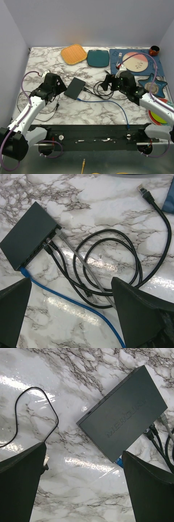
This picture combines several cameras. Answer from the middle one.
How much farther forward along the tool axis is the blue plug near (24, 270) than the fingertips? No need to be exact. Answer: 13 centimetres.
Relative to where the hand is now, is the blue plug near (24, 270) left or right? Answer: Left.
